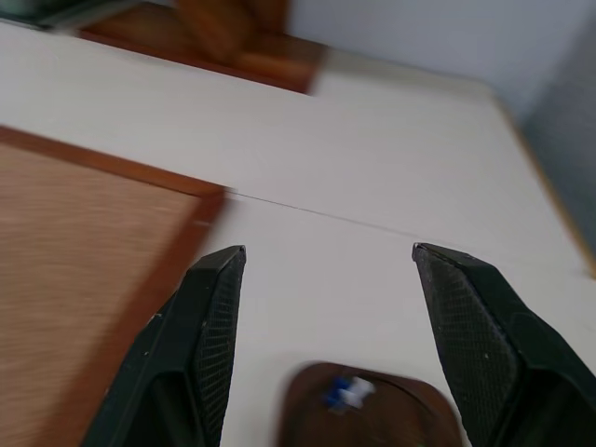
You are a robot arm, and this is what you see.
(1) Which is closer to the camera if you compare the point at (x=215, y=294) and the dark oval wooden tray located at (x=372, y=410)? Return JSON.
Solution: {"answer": "point at (x=215, y=294)"}
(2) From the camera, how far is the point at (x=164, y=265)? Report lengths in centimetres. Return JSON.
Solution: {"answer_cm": 21.7}
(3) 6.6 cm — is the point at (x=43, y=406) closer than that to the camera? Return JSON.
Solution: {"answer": false}
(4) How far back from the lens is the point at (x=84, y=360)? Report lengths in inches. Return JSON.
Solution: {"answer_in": 6.7}
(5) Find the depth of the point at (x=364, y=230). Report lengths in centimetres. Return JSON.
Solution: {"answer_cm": 28.7}
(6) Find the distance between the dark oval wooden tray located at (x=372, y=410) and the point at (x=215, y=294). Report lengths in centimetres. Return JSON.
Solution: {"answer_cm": 13.7}
